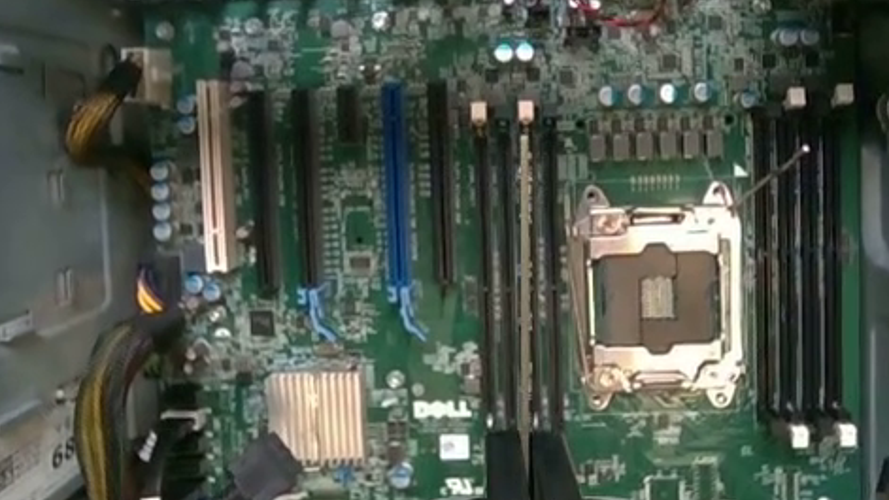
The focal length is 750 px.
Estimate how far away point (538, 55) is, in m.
0.336
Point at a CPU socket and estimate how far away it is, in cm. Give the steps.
Position in the image: (657, 293)
Edge pixels: (654, 208), (660, 389)
Size in the image = sqrt((660 - 654)**2 + (389 - 208)**2) = 181 px
Actual size ~ 8.2 cm
Depth = focal length * actual size / size in the image = 750 * 8.2 / 181 = 34.0 cm
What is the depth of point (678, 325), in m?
0.336
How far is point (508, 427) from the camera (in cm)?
33.9
